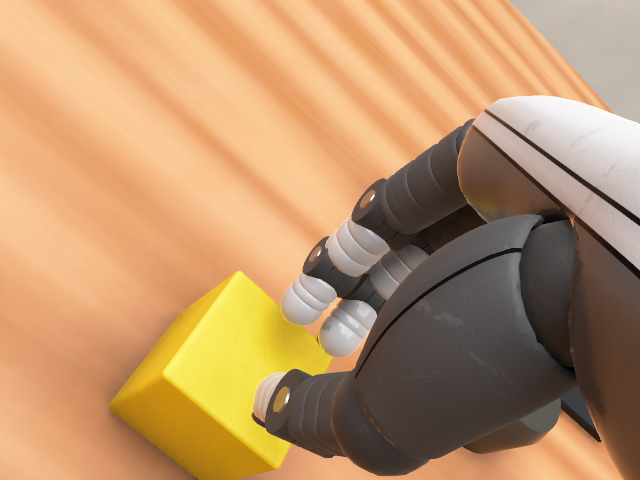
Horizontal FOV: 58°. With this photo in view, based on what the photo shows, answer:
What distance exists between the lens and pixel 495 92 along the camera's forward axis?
538mm

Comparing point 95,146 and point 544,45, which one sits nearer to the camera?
point 95,146

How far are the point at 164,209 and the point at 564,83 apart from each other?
56.9 cm

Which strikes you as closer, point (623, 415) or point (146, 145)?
point (623, 415)

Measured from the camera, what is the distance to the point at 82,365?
0.21 meters

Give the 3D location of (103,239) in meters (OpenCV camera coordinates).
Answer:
(-0.089, 0.000, 0.235)

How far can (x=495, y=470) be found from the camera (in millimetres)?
321

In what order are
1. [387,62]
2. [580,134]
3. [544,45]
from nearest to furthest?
[580,134]
[387,62]
[544,45]

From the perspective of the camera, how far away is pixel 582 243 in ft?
0.25

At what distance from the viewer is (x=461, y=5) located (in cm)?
57.7

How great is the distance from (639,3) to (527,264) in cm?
241.9

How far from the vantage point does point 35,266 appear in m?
0.21

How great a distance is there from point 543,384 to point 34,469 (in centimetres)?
17.1

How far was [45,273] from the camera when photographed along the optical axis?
21.5 cm

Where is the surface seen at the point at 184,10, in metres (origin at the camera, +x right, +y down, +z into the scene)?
(-0.076, -0.129, 0.323)

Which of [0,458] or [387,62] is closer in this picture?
[0,458]

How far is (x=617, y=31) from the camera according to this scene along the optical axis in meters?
2.14

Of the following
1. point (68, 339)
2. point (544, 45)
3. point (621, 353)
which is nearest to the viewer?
point (621, 353)

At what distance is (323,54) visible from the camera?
1.278 ft

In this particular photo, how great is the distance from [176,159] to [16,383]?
0.406 feet

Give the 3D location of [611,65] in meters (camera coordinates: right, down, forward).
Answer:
(1.129, -0.676, 2.227)

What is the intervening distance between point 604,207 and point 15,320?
19.5 cm

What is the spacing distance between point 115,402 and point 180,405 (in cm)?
3.5
